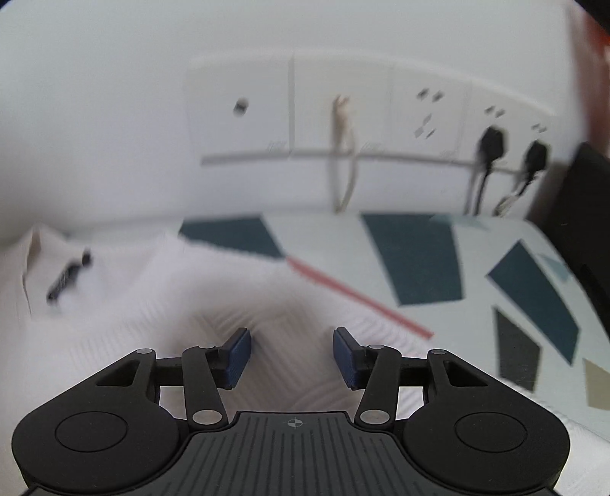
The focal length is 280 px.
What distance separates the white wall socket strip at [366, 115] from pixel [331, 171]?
Roughly 61 millimeters
